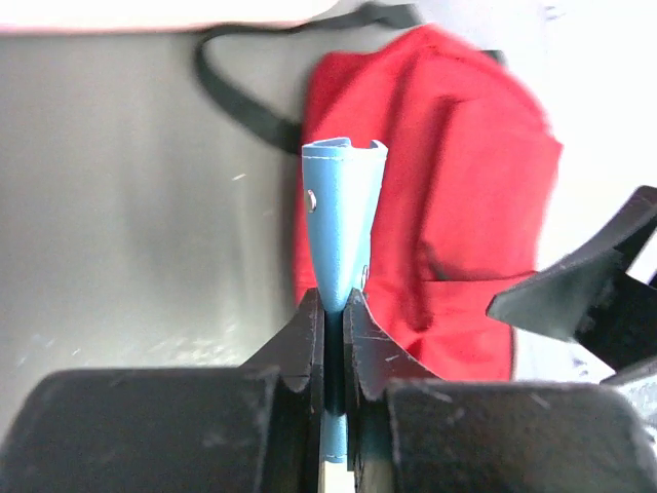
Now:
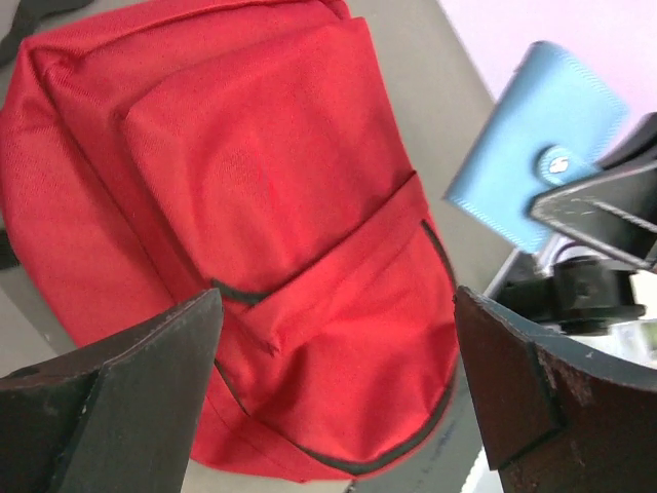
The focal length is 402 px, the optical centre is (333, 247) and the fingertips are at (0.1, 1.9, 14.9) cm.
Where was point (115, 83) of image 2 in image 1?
[450, 80]
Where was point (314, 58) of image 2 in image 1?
[532, 145]
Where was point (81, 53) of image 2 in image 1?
[442, 52]
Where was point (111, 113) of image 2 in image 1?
[440, 95]
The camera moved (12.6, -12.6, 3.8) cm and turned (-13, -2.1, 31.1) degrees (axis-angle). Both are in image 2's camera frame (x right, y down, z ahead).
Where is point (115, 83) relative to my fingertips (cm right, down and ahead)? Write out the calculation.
Same point in image 1: (450, 80)
Lens distortion: small
With the camera's turn undone = (450, 80) rotated by (13, 2.1, -31.1) degrees = (337, -87)
Disparity in x = 337 - 115 = 222 px
Pixels from centre = 337 - 333 = 4 px
Depth = (focal length × move right - pixels from centre × move ahead) / disparity = (402 × 12.6 - 4 × 3.8) / 222 = (5065.2 - 15.2) / 222 = 5050 / 222 = 22.7 cm
Right of the camera ≈ -12.5 cm
Down from the camera ≈ -9.3 cm
Offset = (right, down, depth) - fingertips = (-12.5, -9.3, 22.7) - (0.1, 1.9, 14.9) = (-12.6, -11.2, 7.8) cm
Between the fingers? no
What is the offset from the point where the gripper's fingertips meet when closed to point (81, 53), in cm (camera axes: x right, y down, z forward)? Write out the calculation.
Same point in image 1: (442, 52)
Lens distortion: small
With the camera's turn undone = (442, 52) rotated by (13, 2.1, -31.1) degrees = (312, -115)
Disparity in x = 312 - 81 = 231 px
Pixels from centre = 312 - 333 = -21 px
Depth = (focal length × move right - pixels from centre × move ahead) / disparity = (402 × 12.6 - (-21) × 3.8) / 231 = (5065.2 - (-79.8)) / 231 = 5145 / 231 = 22.3 cm
Right of the camera ≈ -14.2 cm
Down from the camera ≈ -10.9 cm
Offset = (right, down, depth) - fingertips = (-14.2, -10.9, 22.3) - (0.1, 1.9, 14.9) = (-14.3, -12.8, 7.4) cm
Between the fingers? no
